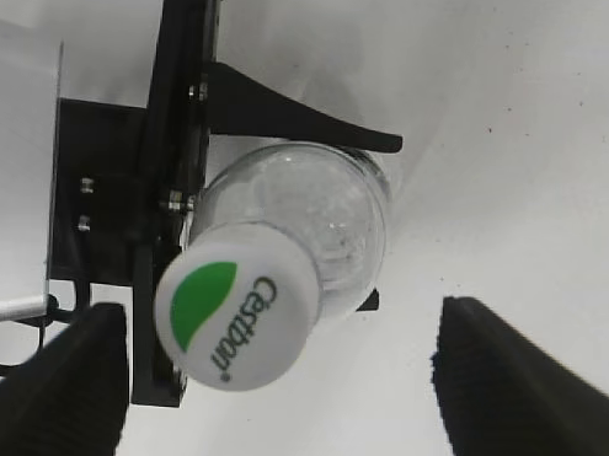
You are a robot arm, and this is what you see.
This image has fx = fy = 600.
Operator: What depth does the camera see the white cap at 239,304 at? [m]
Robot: It's about 0.116 m away.
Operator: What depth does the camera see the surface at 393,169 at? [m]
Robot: It's about 0.277 m away.
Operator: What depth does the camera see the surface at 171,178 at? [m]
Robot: It's about 0.208 m away.
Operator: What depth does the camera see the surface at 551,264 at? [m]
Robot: It's about 0.272 m away.
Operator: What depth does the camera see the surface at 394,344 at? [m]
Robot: It's about 0.294 m away.
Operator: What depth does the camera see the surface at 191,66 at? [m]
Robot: It's about 0.214 m away.
